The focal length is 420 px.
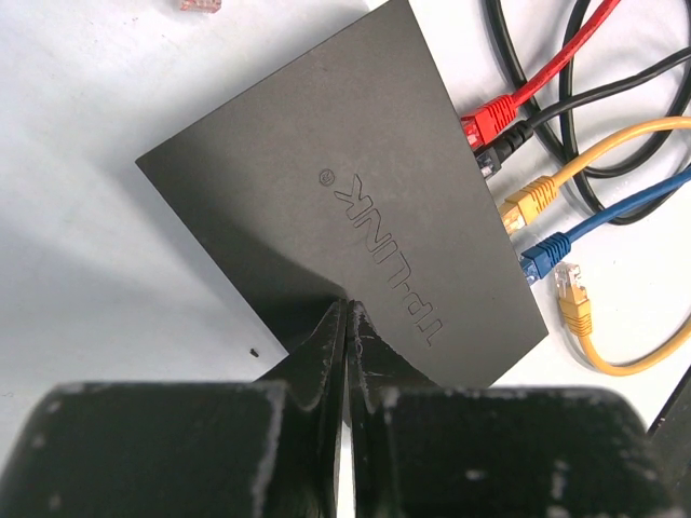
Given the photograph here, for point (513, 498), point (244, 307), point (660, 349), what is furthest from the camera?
point (660, 349)

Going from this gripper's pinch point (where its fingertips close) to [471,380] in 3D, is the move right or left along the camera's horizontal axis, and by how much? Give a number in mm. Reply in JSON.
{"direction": "right", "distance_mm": 54}

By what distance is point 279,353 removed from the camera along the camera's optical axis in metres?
0.172

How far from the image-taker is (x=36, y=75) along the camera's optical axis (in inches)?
4.72

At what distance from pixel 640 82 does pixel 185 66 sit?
193mm

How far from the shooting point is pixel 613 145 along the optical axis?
0.635ft

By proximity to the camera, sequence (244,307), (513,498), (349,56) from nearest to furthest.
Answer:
1. (513,498)
2. (349,56)
3. (244,307)

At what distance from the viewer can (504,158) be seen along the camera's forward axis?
0.561ft

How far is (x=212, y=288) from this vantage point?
154 millimetres

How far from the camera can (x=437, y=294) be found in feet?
0.544

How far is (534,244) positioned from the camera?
212 mm

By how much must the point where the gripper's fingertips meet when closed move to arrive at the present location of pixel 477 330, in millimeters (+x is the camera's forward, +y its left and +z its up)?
(28, -56, -11)

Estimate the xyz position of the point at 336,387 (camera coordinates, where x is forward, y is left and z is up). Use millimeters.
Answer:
(86, 3, -26)

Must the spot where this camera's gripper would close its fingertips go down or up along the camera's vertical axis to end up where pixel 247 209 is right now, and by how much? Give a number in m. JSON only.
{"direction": "up", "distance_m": 0.034}

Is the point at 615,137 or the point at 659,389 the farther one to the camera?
the point at 659,389

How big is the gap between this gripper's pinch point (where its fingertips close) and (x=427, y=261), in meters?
0.038

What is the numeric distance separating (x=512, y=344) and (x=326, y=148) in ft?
0.394

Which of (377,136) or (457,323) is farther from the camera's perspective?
(457,323)

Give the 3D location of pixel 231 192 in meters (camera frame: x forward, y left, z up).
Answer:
(0.124, 0.035, 0.021)

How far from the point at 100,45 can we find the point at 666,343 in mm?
353

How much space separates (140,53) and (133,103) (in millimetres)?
15

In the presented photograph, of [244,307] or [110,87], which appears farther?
[244,307]

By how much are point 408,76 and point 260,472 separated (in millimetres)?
133

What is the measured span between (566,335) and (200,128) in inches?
8.77

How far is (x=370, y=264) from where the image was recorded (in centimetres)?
15.1

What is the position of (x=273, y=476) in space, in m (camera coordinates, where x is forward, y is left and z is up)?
(0.034, 0.006, -0.017)

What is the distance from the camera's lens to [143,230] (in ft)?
0.466
